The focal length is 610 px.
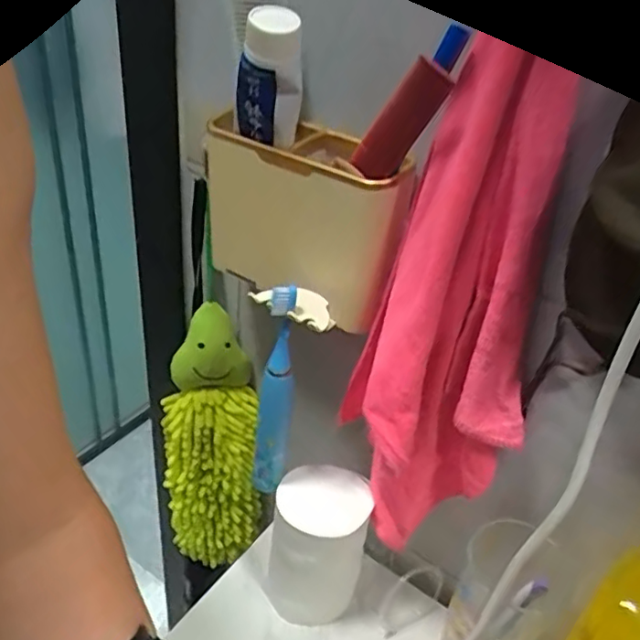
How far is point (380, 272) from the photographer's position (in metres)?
0.393

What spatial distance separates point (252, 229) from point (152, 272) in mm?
187

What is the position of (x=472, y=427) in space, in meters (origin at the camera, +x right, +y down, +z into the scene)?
(0.104, 0.073, 0.413)

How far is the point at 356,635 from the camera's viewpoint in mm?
531

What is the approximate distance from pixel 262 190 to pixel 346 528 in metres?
0.260

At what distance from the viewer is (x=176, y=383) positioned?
58.2 centimetres

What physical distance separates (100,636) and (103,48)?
439 millimetres

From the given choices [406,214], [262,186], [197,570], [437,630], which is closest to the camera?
[406,214]

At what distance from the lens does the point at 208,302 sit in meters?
0.552

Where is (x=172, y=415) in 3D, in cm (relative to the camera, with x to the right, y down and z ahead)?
(-14.6, 9.5, 60.0)

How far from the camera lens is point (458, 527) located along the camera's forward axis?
1.731 feet

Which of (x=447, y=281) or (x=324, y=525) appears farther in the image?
(x=324, y=525)

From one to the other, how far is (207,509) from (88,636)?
32.5cm

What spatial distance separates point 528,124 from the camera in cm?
28.0

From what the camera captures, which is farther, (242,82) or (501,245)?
(242,82)

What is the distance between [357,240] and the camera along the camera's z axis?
15.55 inches

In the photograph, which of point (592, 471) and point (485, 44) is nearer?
point (485, 44)

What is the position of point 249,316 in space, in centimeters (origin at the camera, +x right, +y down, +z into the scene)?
(-6.5, -0.3, 55.9)

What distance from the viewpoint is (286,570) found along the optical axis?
50.2cm

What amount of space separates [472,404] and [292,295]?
5.59 inches

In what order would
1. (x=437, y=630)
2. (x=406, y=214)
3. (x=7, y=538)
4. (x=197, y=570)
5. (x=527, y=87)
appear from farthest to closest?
1. (x=197, y=570)
2. (x=437, y=630)
3. (x=406, y=214)
4. (x=7, y=538)
5. (x=527, y=87)

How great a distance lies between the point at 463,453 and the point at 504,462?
0.199 ft

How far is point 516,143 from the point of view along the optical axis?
29.7 cm
